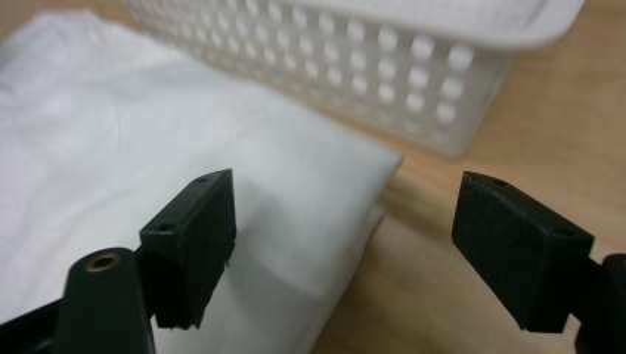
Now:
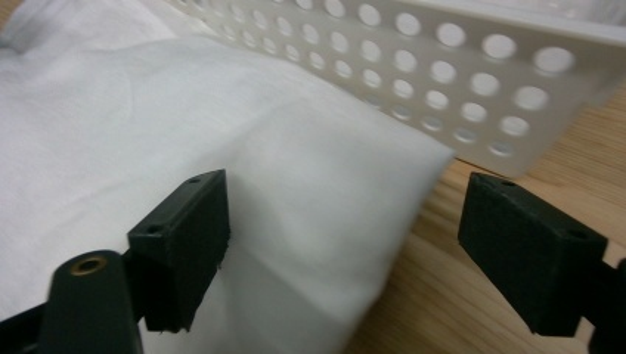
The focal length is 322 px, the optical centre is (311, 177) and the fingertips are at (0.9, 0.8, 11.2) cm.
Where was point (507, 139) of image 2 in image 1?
[443, 124]
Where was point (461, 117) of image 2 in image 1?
[406, 108]
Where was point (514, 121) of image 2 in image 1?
[445, 108]
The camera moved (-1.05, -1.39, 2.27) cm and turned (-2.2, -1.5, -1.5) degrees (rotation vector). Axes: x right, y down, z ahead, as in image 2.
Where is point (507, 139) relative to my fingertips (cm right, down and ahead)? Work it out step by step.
Same point in image 1: (443, 124)
Lens distortion: small
With the camera's turn undone = (443, 124) rotated by (2.2, 1.5, 1.5) degrees = (455, 114)
Disparity in x = 455 - 507 = -52 px
Pixels from centre = 455 - 311 = 144 px
Depth = (focal length × move right - pixels from centre × move ahead) / disparity = (322 × (-1.05) - 144 × 2.27) / (-52) = (-338.1 - 326.88) / (-52) = -664.98 / (-52) = 12.8 cm
Right of the camera = (x - centre x) × depth / focal length = (507 - 311) × 12.8 / 322 = 7.8 cm
Down from the camera = (y - centre y) × depth / focal length = (139 - 177) × 12.8 / 322 = -1.5 cm
From the fingertips = (right, down, depth) - fingertips = (7.8, -1.5, 12.8) - (0.9, 0.8, 11.2) = (6.9, -2.3, 1.6) cm
Between the fingers? no
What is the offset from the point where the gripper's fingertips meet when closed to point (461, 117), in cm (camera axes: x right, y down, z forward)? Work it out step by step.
Same point in image 1: (406, 108)
Lens distortion: small
With the camera's turn undone = (406, 108) rotated by (2.2, 1.5, 1.5) degrees = (418, 97)
Disparity in x = 418 - 461 = -43 px
Pixels from centre = 418 - 311 = 107 px
Depth = (focal length × move right - pixels from centre × move ahead) / disparity = (322 × (-1.05) - 107 × 2.27) / (-43) = (-338.1 - 242.89) / (-43) = -580.99 / (-43) = 13.5 cm
Right of the camera = (x - centre x) × depth / focal length = (461 - 311) × 13.5 / 322 = 6.3 cm
Down from the camera = (y - centre y) × depth / focal length = (117 - 177) × 13.5 / 322 = -2.5 cm
From the fingertips = (right, down, depth) - fingertips = (6.3, -2.5, 13.5) - (0.9, 0.8, 11.2) = (5.4, -3.3, 2.3) cm
Between the fingers? no
